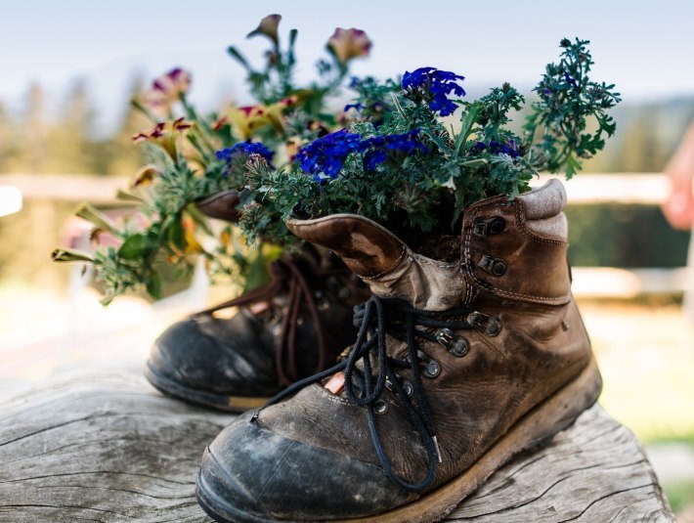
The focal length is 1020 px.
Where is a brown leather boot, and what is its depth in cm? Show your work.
Position in the image: (258, 331)
Endpoints: (160, 390), (350, 273)
Span in the image = √((350 - 160)² + (390 - 273)²) = 223 px
Actual span ≈ 17.9 cm
Distance from the camera = focal length × actual span / span in the image = 1020 × 17.9 / 223 = 81.9 cm
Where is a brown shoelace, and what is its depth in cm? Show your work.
Position in the image: (291, 310)
Endpoints: (287, 259), (291, 382)
Span in the image = √((291 - 287)² + (382 - 259)²) = 123 px
Actual span ≈ 10.0 cm
Distance from the camera = focal length × actual span / span in the image = 1020 × 10.0 / 123 = 82.9 cm
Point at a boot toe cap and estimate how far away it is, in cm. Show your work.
Position in the image: (212, 359)
Endpoints: (151, 348), (274, 370)
Span in the image = √((274 - 151)² + (370 - 348)²) = 125 px
Actual span ≈ 9.9 cm
Distance from the camera = focal length × actual span / span in the image = 1020 × 9.9 / 125 = 80.8 cm
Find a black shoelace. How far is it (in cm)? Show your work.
Position in the image: (387, 370)
Endpoints: (391, 299), (395, 483)
Span in the image = √((395 - 391)² + (483 - 299)²) = 184 px
Actual span ≈ 12.5 cm
Distance from the camera = focal length × actual span / span in the image = 1020 × 12.5 / 184 = 69.3 cm
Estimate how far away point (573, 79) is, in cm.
68.4
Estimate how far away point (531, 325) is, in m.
0.712
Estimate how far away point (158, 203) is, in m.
0.839
